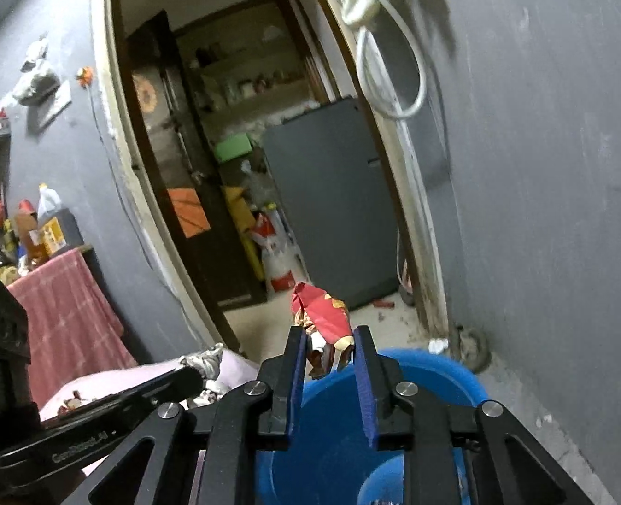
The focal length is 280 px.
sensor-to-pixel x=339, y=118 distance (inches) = 39.6
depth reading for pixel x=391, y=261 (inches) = 46.4
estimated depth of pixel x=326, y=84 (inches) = 64.7
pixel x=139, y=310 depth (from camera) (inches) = 29.8
